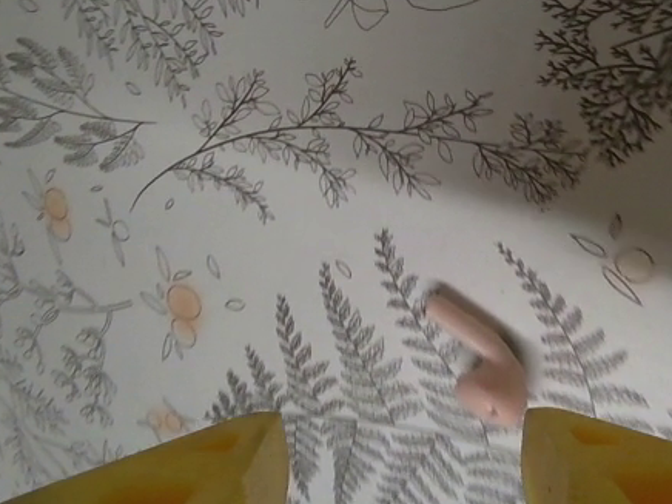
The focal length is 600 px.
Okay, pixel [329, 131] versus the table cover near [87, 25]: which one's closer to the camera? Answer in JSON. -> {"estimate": "pixel [329, 131]"}
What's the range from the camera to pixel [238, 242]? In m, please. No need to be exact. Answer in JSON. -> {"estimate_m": 0.17}
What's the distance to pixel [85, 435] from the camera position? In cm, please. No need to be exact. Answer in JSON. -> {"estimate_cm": 23}
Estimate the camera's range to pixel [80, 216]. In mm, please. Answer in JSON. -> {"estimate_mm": 199}
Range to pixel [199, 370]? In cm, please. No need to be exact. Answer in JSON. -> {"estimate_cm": 19}
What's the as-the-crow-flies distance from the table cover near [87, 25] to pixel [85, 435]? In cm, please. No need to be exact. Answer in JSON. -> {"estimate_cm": 14}
